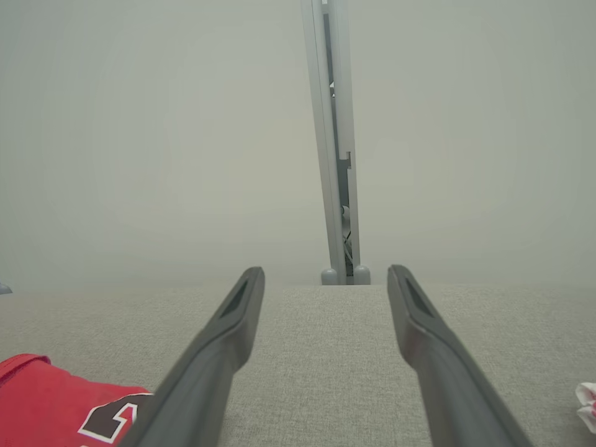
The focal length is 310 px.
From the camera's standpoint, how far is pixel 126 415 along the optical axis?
0.660ft

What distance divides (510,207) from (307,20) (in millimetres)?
535

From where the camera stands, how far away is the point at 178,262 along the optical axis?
0.806 meters

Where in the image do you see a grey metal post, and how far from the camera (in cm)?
[331, 156], 65.5 cm

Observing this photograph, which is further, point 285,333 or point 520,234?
point 520,234

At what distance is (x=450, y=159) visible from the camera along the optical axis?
59.9 cm

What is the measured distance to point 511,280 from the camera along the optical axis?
2.125ft

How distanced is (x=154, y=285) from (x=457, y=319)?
2.528ft

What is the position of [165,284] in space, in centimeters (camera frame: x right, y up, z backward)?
(-35.5, -16.4, -83.5)

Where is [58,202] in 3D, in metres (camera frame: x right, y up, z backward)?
(-0.602, 0.053, -0.810)

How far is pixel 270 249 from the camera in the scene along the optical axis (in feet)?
2.441

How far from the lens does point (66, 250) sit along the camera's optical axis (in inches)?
33.72

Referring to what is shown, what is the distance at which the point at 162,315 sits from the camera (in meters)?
0.403

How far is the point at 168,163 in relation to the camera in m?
0.722

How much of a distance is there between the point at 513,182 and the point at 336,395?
57.0cm

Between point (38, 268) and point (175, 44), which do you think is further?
point (38, 268)

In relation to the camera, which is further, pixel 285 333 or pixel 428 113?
pixel 428 113

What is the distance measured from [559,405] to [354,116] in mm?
546
